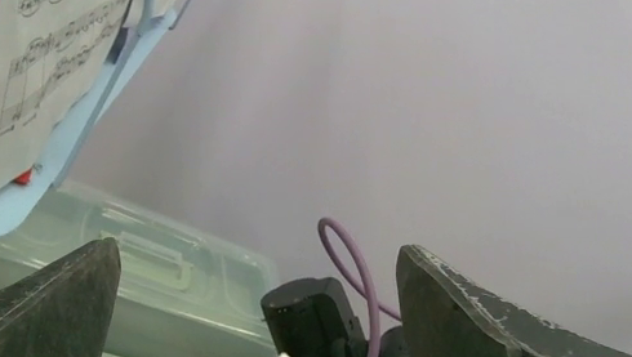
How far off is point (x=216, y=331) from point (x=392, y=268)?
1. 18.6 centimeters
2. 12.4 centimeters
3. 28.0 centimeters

3

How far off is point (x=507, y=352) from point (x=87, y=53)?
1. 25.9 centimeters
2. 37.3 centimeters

1

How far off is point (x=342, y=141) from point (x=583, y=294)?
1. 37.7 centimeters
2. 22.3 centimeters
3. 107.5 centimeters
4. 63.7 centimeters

1

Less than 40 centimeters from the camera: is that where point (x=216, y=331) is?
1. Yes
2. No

2

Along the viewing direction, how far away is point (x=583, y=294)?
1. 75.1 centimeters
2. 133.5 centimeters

1

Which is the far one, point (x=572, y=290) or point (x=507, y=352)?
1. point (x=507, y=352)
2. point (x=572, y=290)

2

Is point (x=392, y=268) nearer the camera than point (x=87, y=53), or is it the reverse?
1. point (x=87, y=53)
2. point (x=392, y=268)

1

